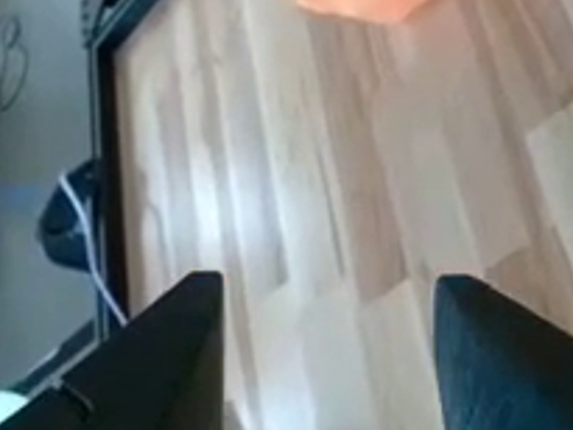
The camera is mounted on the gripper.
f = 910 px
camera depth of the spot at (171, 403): 7.3 cm.
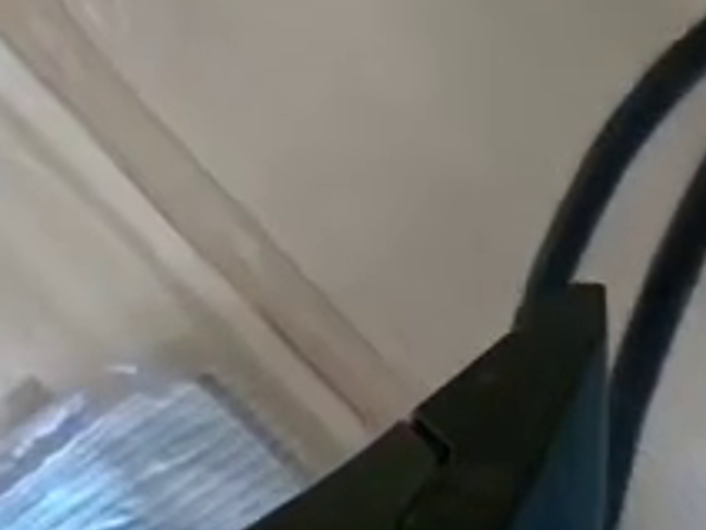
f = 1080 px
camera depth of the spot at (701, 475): 18.0 cm.
